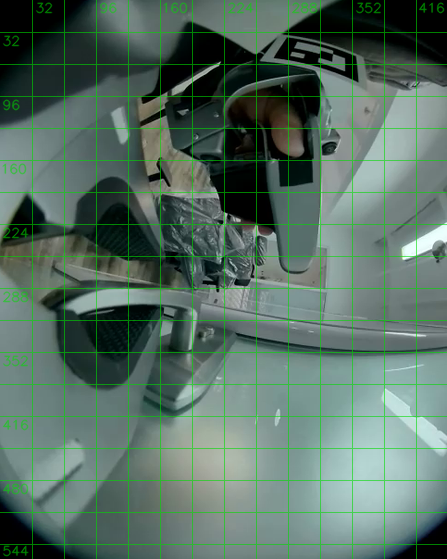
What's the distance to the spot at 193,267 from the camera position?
1.35 metres
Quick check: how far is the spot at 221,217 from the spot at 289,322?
1.20 metres
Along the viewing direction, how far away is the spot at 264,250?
1.67 metres
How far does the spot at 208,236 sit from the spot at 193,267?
0.35 metres
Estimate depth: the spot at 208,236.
1.20 metres
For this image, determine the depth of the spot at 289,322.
0.23 metres
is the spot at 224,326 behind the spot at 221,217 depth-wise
no
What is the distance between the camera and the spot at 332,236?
2.52 metres
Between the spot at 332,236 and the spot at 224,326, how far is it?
3.46 metres
